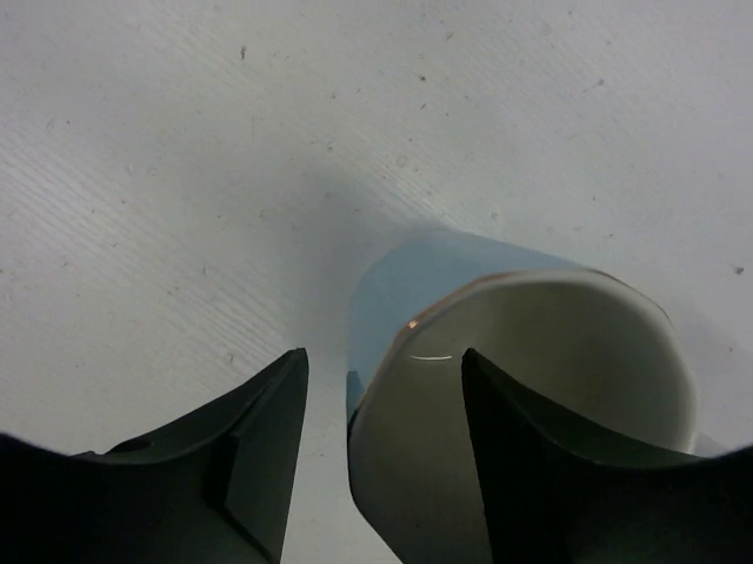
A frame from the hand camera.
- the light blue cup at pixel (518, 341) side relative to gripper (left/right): Right
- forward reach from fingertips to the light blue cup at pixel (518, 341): 26 millimetres
